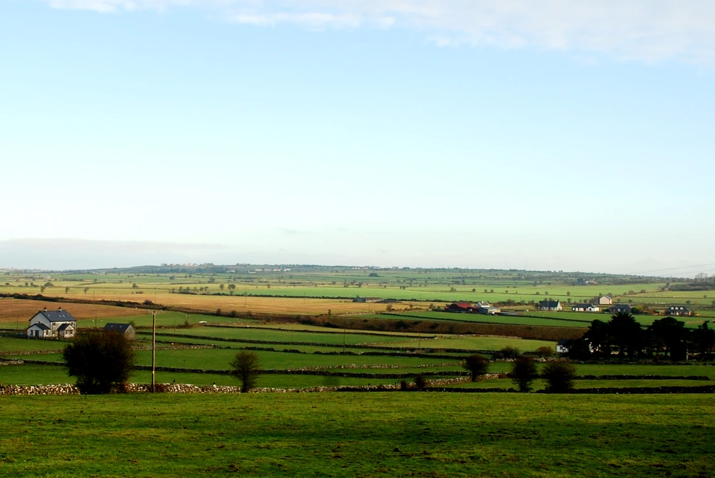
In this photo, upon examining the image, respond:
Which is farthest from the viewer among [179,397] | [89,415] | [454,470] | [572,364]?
[572,364]

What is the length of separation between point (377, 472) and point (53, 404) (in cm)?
2260

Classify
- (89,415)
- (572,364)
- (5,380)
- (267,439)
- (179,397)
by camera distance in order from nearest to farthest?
(267,439) < (89,415) < (179,397) < (5,380) < (572,364)

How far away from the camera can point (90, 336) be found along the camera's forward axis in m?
52.6

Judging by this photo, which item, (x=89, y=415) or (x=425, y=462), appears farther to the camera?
(x=89, y=415)

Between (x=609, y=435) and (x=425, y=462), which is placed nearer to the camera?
(x=425, y=462)

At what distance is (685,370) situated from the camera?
247 feet

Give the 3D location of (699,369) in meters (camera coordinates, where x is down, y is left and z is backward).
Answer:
(11.67, -29.41, -76.72)

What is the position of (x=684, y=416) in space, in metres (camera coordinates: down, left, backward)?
(7.26, -12.89, -34.98)

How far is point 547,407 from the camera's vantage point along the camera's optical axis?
39021 mm

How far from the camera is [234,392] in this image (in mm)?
49261

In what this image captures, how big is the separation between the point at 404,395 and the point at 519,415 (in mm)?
13905

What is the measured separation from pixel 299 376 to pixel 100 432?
40.8 m

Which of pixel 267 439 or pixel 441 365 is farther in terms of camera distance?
pixel 441 365

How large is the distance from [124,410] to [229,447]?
38.5 feet

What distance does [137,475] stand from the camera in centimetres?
1927

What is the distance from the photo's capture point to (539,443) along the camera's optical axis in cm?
2663

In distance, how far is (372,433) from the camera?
92.7 ft

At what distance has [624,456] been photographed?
80.1 feet

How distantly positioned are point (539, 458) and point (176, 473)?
33.9ft

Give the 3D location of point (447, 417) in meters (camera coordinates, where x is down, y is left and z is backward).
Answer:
(7.17, -3.45, -33.07)

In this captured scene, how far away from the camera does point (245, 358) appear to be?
187ft

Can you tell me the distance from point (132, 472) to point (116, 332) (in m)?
35.9
